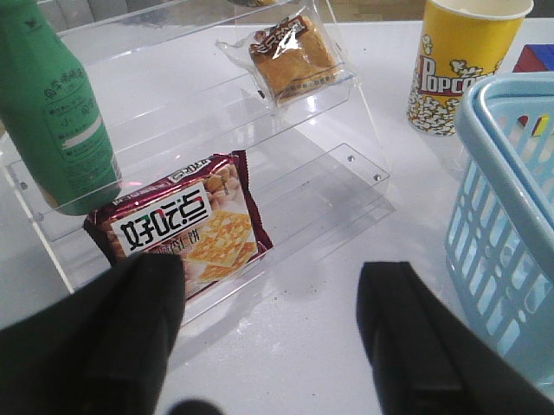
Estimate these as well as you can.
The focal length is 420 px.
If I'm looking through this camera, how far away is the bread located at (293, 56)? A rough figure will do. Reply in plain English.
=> Around 43 cm.
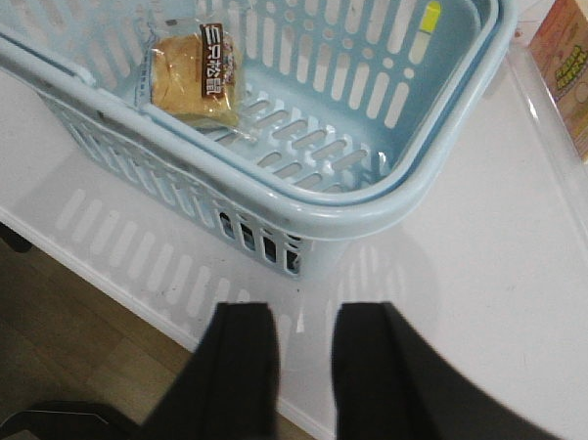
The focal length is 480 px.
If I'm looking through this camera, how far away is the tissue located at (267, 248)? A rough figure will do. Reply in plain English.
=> Around 36 cm.
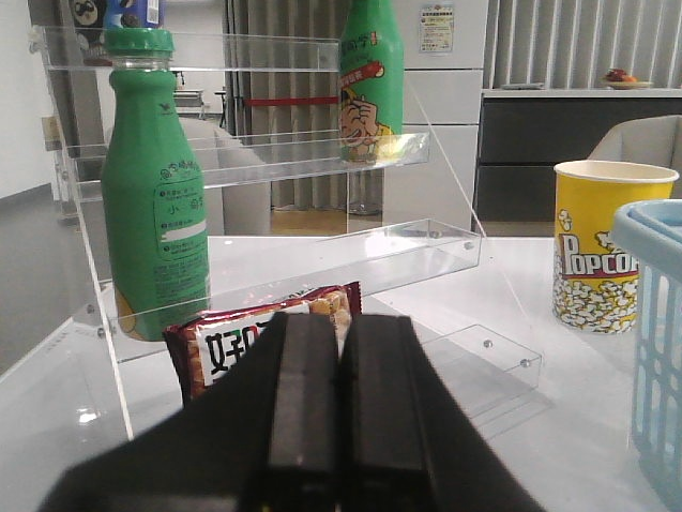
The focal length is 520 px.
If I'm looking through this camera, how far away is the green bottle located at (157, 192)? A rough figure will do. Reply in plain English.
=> Around 34 cm.
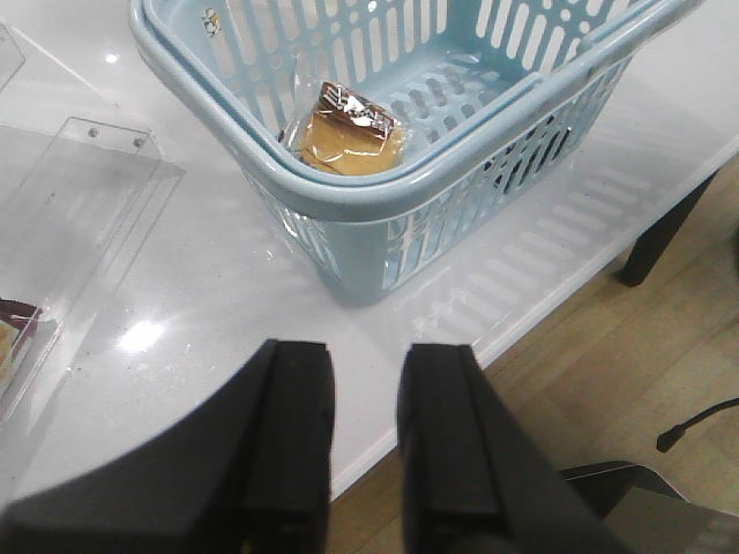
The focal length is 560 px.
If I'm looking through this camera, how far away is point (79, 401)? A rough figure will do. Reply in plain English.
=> Around 40 cm.
